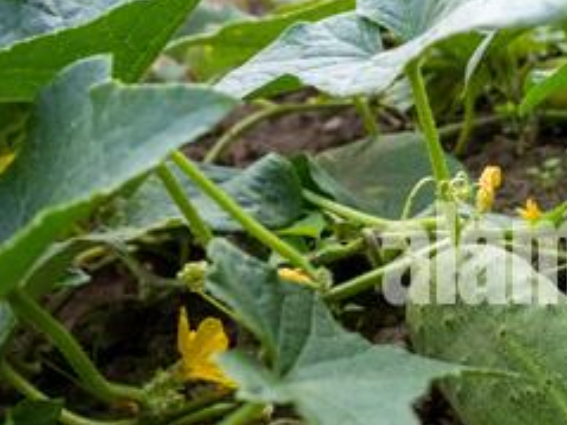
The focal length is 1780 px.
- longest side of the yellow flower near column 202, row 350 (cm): 3
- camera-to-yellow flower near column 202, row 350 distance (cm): 79
